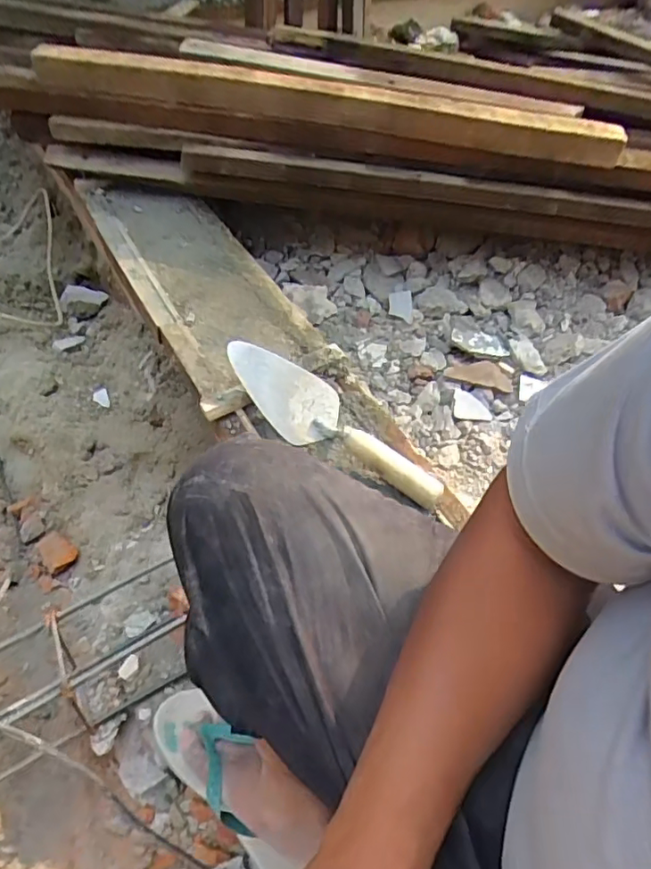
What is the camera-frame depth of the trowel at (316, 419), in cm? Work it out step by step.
Edge pixels: (232, 340), (428, 511)
Real size across the line of sight: about 32.9 cm
Apparent size = sqrt((428 - 232)^2 + (511 - 340)^2) = 260 px
Focal length: about 570 px
Distance from the camera = focal length * real size / apparent size = 570 * 32.9 / 260 = 72.1 cm
